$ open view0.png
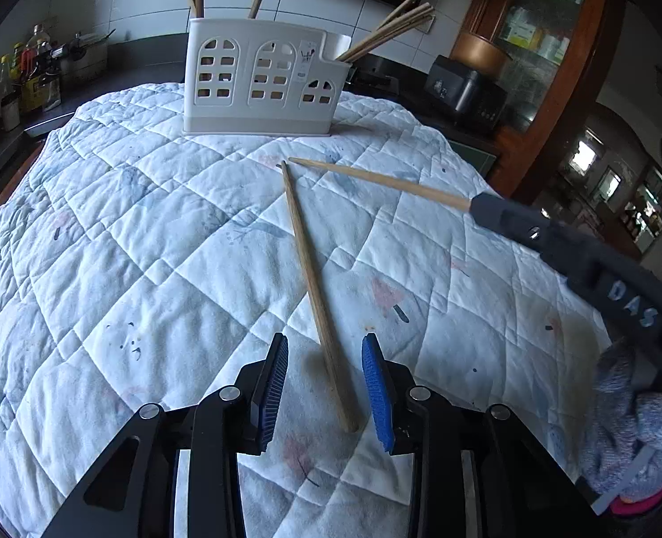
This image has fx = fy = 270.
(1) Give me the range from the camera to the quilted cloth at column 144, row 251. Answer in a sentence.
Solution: The distance between the lens and the quilted cloth at column 144, row 251 is 152 mm.
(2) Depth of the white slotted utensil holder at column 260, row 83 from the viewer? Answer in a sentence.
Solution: The white slotted utensil holder at column 260, row 83 lies at roughly 243 mm from the camera.
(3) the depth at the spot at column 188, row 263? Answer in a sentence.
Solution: From the look of it, the spot at column 188, row 263 is 157 mm from the camera.
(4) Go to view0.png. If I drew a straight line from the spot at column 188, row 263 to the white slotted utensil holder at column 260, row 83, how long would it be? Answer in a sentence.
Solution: The Euclidean distance from the spot at column 188, row 263 to the white slotted utensil holder at column 260, row 83 measures 218 mm.
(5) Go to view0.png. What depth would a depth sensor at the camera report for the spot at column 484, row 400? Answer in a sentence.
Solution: The depth of the spot at column 484, row 400 is 146 mm.
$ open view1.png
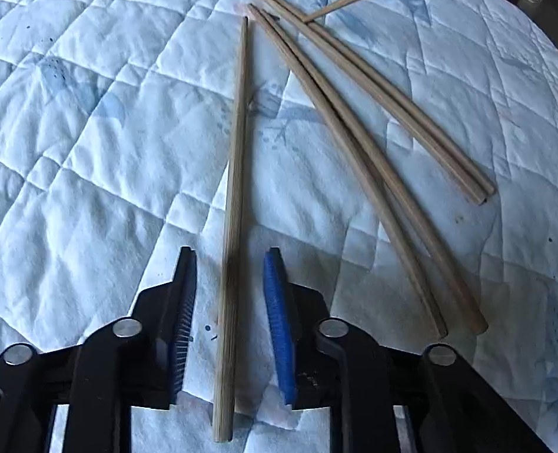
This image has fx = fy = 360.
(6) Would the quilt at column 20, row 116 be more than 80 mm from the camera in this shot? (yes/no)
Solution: yes
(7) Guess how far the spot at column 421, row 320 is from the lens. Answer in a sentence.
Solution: The estimated depth of the spot at column 421, row 320 from the camera is 152 mm.
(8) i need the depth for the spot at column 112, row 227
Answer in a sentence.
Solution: The photo places the spot at column 112, row 227 at a depth of 146 mm.
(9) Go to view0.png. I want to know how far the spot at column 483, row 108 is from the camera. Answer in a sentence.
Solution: The spot at column 483, row 108 lies at roughly 752 mm from the camera.
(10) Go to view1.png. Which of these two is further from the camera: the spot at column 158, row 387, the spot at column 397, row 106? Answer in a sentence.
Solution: In terms of distance to the camera, between the spot at column 158, row 387 and the spot at column 397, row 106 the larger belongs to the spot at column 397, row 106.
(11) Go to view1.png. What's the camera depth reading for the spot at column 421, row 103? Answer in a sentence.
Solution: The z-distance from the camera to the spot at column 421, row 103 is 211 mm.
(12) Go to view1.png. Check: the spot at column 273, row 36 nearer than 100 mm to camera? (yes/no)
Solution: no
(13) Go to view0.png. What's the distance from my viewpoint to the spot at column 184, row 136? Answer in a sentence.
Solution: The camera's distance to the spot at column 184, row 136 comes out to 257 mm.
